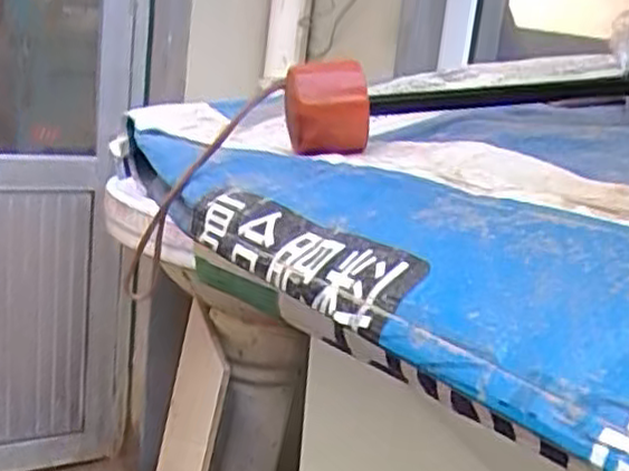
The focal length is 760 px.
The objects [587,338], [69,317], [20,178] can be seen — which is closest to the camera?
[587,338]

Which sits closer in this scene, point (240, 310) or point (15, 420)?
point (240, 310)

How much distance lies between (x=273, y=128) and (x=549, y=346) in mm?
287

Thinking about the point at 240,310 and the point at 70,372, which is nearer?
the point at 240,310

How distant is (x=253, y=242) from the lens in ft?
0.821

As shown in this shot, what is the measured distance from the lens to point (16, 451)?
1582 mm

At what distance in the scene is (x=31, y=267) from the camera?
5.053 ft

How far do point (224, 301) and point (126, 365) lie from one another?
64.6 cm

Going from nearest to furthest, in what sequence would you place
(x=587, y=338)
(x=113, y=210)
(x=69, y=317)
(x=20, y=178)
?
(x=587, y=338)
(x=113, y=210)
(x=20, y=178)
(x=69, y=317)

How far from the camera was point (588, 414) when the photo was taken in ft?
0.451

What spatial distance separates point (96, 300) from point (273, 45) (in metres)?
0.649

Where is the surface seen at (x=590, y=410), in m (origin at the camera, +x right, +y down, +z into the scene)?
(0.050, 0.032, 0.138)

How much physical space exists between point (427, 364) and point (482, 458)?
176mm

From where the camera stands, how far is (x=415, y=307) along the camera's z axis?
7.19 inches

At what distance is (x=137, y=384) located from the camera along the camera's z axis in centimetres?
163.7

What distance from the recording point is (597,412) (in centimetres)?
13.7

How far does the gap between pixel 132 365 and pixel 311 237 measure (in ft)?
4.850

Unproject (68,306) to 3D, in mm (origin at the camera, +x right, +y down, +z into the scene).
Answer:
(-515, 149, 1599)

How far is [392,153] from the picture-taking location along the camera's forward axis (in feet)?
1.083

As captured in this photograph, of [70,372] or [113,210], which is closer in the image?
[113,210]

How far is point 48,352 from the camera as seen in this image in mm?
1603

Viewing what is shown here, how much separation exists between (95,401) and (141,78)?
2.294 ft

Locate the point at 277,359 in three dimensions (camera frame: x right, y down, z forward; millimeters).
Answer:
(-53, 180, 1101)
